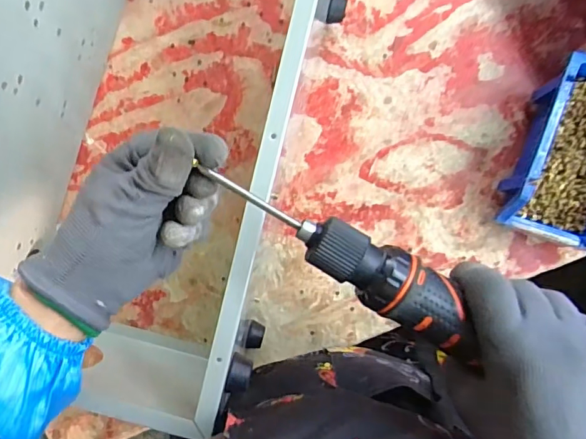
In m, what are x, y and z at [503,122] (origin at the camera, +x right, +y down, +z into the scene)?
(0.219, -0.098, 0.537)

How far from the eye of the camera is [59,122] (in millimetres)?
492

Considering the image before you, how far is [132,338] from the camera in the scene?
20.96 inches

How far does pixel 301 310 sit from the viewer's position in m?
0.54

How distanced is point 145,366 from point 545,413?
0.42m

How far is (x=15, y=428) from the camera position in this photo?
0.26m

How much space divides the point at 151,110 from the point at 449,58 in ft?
1.08

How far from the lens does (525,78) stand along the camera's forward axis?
1.755ft

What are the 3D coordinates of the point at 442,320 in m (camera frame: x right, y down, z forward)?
(0.083, 0.058, 0.274)

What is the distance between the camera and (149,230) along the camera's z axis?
10.88 inches

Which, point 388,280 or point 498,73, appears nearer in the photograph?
point 388,280

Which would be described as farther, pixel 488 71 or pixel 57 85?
pixel 488 71

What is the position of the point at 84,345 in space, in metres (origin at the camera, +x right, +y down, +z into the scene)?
(-0.135, 0.081, 0.293)

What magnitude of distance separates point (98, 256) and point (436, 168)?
1.269 feet

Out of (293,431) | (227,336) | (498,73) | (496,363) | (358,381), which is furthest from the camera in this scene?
(498,73)

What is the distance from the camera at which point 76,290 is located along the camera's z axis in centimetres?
26.7

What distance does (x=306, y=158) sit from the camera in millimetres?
545

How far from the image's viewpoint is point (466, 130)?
0.54m

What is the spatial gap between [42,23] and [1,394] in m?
0.32

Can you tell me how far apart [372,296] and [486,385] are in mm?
79

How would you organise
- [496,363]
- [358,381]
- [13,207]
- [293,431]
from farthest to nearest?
[13,207] > [358,381] > [293,431] > [496,363]

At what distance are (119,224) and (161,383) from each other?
1.077 ft
